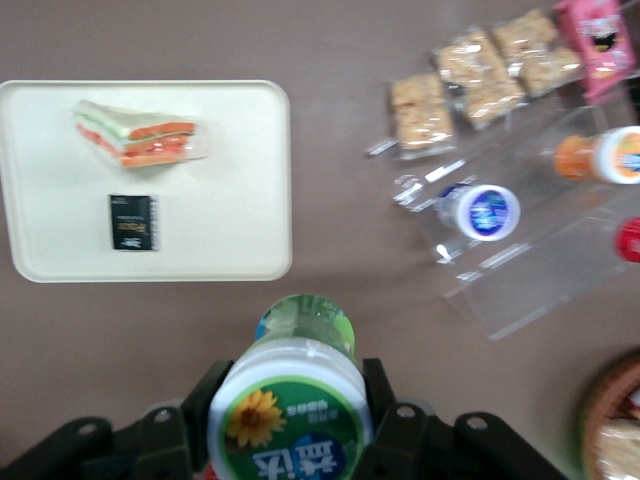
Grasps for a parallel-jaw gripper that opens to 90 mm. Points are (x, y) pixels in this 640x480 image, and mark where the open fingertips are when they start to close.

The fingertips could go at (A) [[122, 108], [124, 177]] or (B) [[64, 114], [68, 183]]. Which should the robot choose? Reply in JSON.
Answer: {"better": "A", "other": "misses"}

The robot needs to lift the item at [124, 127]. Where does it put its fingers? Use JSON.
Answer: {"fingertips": [[118, 109], [119, 173]]}

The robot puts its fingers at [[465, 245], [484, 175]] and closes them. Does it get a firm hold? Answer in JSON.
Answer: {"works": true}

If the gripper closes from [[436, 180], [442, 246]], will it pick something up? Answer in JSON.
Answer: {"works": false, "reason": "slips"}

